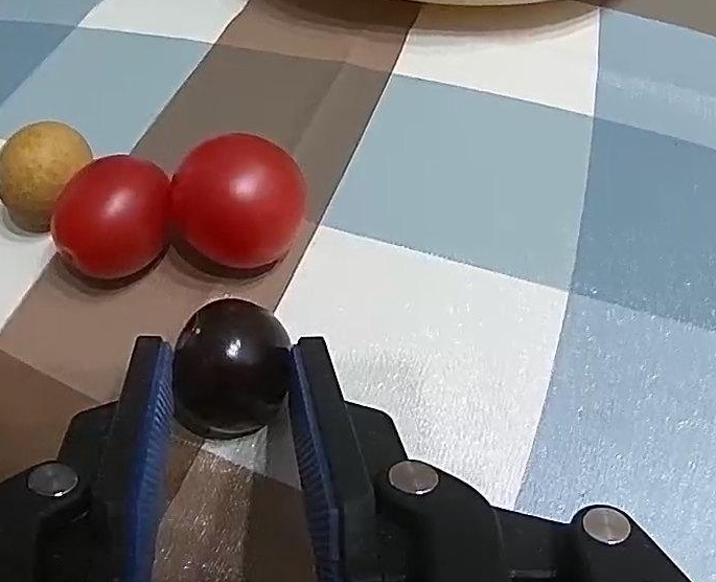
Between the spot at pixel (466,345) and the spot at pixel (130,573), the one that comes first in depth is the spot at pixel (130,573).
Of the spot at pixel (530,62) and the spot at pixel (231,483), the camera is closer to the spot at pixel (231,483).
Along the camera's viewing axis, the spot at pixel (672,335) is 143 mm out.
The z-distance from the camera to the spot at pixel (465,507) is 73 mm.
